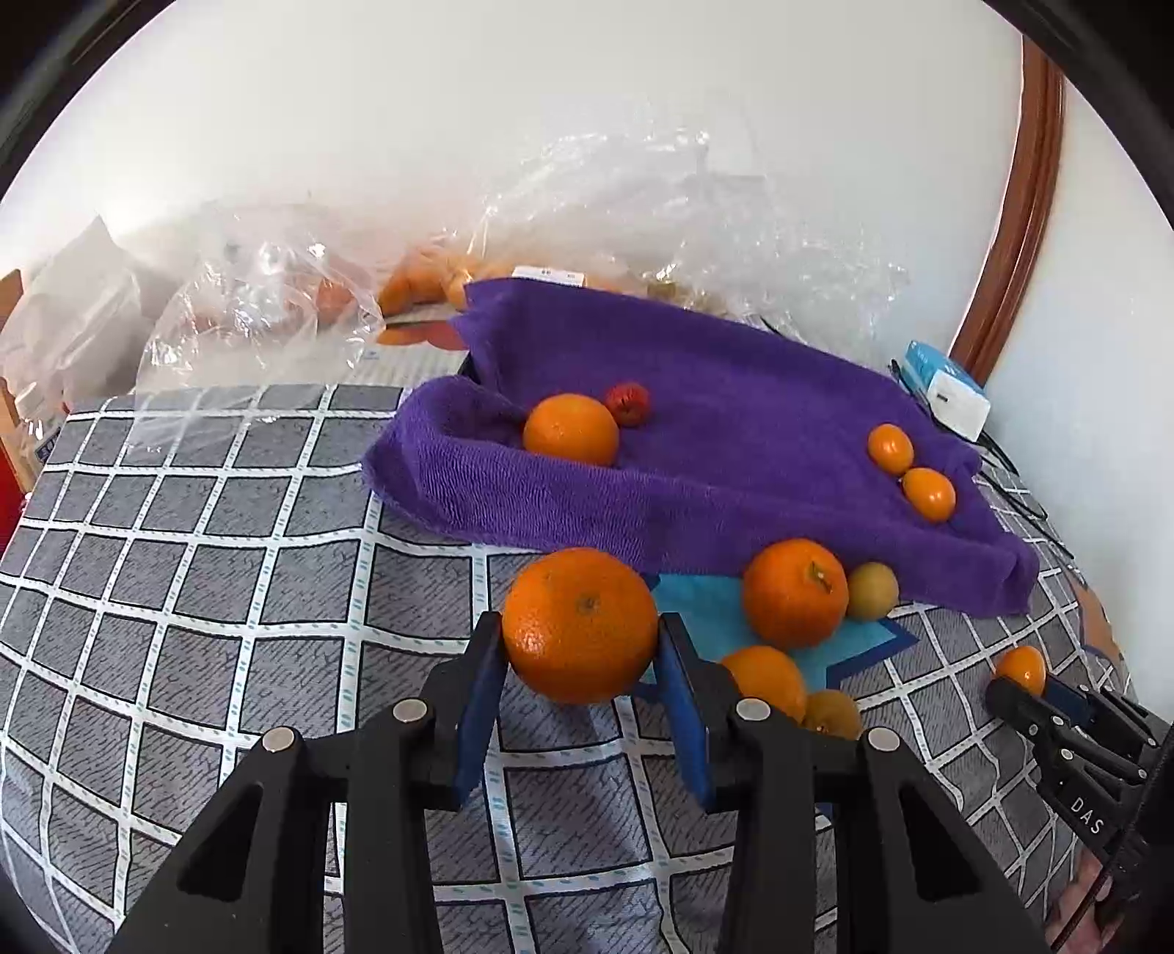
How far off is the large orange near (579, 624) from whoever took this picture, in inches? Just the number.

3.9

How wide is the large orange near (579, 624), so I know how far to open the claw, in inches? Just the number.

1.5

